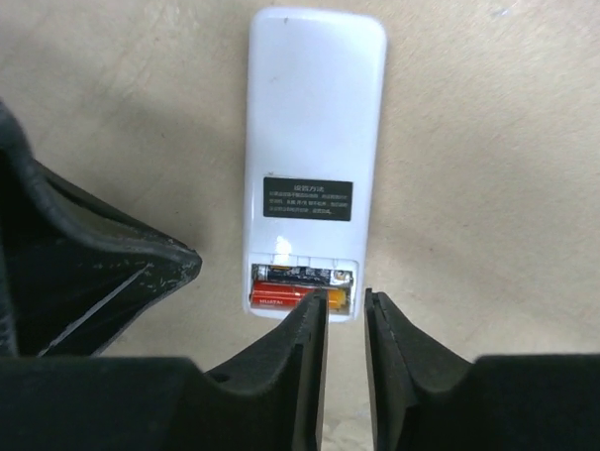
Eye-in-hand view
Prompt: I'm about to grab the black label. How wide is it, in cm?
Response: 1.6 centimetres

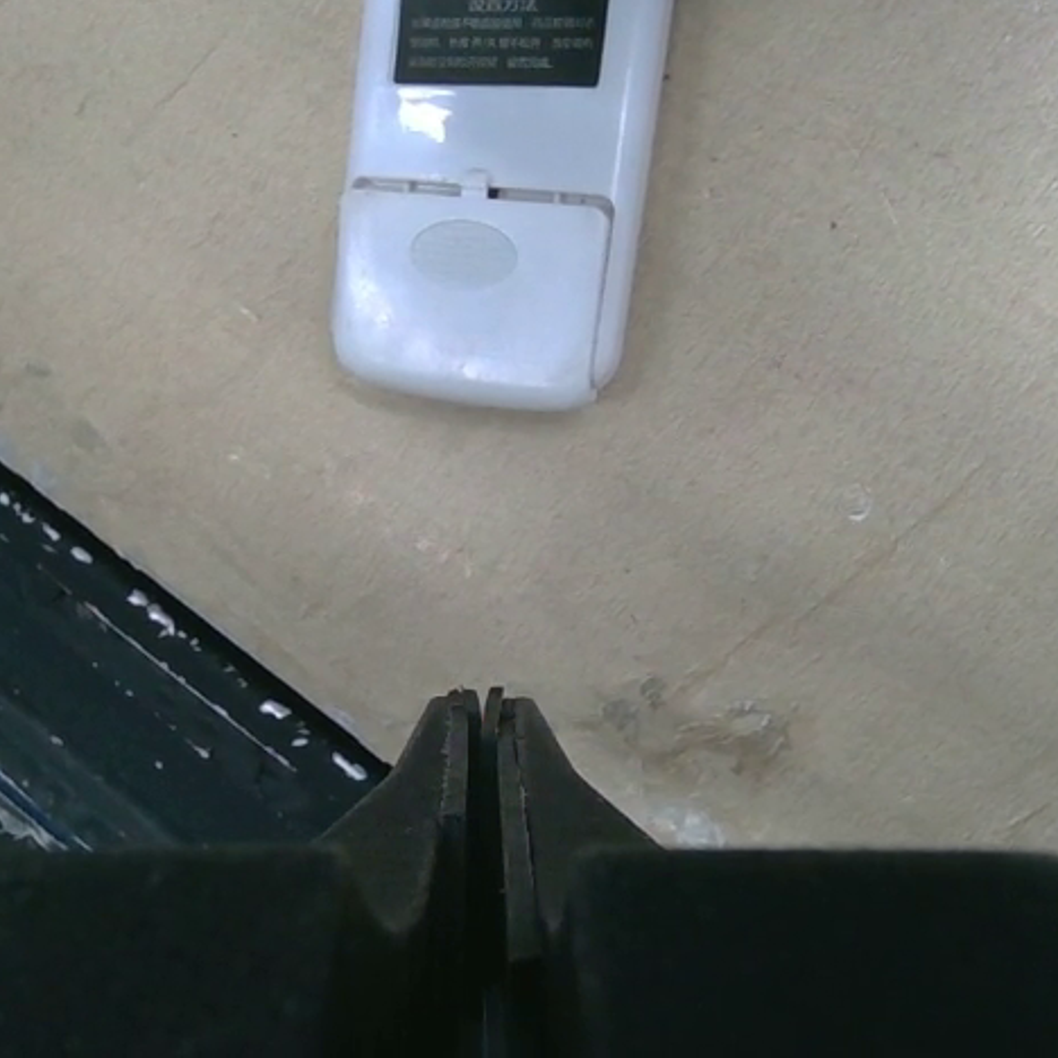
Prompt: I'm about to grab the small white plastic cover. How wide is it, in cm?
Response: 4.8 centimetres

